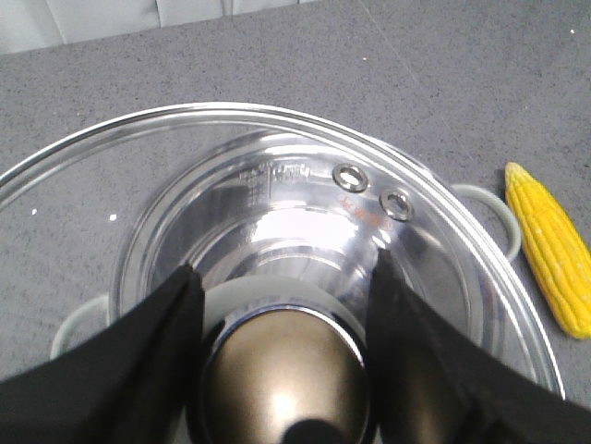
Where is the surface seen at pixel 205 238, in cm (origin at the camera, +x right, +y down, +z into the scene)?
(-3.6, 1.4, 17.8)

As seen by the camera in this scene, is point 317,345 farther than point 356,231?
No

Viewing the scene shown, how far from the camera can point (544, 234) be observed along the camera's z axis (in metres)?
0.42

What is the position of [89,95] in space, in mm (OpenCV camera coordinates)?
(-236, -120, 519)

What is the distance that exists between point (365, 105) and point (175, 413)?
0.49 m

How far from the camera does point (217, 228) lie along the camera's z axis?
179 mm

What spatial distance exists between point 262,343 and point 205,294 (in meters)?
0.03

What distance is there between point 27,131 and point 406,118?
1.378 ft

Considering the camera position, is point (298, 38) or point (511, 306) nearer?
point (511, 306)

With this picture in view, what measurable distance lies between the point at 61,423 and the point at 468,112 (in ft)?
1.84

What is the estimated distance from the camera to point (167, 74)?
545mm

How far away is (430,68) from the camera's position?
584 mm

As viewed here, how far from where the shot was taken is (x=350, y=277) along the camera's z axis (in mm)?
175

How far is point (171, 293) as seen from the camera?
10.0 cm

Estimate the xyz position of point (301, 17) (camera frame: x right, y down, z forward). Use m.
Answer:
(0.007, -0.251, 0.620)

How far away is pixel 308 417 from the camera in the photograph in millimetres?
92

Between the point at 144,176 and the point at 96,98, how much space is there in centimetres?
12.6

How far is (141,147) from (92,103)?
8.7cm

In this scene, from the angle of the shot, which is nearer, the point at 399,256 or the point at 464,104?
the point at 399,256

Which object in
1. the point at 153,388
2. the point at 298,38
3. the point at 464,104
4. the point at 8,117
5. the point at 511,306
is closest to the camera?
the point at 153,388

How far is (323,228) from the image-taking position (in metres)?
0.18

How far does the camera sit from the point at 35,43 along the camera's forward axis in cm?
54.9

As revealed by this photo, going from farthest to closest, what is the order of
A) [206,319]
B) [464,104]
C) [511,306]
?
[464,104], [511,306], [206,319]
